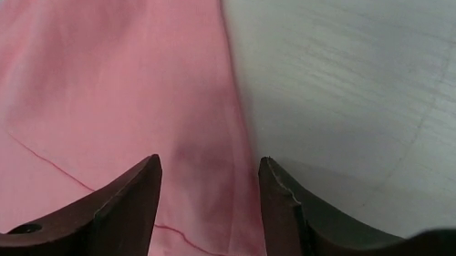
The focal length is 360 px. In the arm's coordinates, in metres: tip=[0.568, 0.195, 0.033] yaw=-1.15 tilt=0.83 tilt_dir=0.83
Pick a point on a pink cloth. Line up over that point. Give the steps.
Pink cloth: at (115, 37)
Spot straight below the gripper: (219, 159)
Offset right in the picture ≈ -0.053 m
Offset up in the picture ≈ 0.055 m
Picture right, in the arm's axes = (cos(yaw), sin(yaw)) = (cos(-1.15), sin(-1.15)) = (0.408, -0.913)
Picture up, in the arm's axes = (-sin(yaw), cos(yaw)) = (0.913, 0.408)
Move = offset right * picture right + offset up * picture up = -0.053 * (0.408, -0.913) + 0.055 * (0.913, 0.408) = (0.029, 0.071) m
Target = tip + move = (0.568, 0.195) + (0.029, 0.071) = (0.597, 0.266) m
Distance to move = sqrt(0.029^2 + 0.071^2) = 0.077 m
Already lined up (within 0.02 m)? 0.077 >= 0.02, so no
